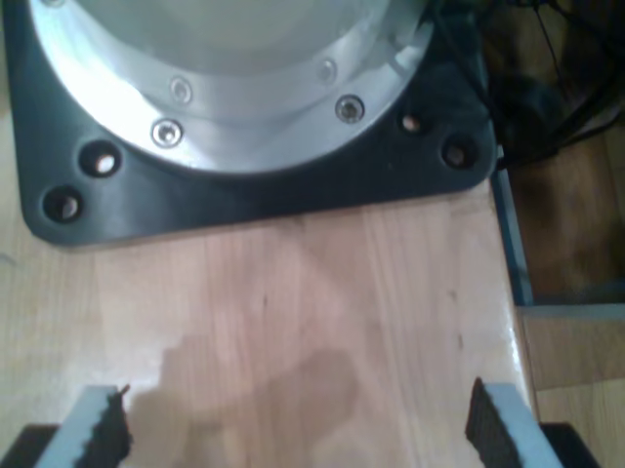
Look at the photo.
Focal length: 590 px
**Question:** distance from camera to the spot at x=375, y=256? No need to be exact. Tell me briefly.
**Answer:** About 19 centimetres.

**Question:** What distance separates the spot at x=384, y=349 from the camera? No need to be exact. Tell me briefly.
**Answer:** About 19 centimetres.

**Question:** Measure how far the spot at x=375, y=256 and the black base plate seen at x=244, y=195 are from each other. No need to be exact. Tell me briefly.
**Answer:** Somewhere around 5 centimetres.

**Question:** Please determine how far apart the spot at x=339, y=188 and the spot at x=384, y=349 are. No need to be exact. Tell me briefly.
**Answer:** ~5 centimetres

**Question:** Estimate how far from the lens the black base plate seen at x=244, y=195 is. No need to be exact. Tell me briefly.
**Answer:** Approximately 18 centimetres.

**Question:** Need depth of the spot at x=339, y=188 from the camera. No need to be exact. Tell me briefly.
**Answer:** The spot at x=339, y=188 sits about 19 centimetres away.

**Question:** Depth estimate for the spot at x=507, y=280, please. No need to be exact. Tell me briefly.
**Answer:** It's roughly 19 centimetres from the lens.

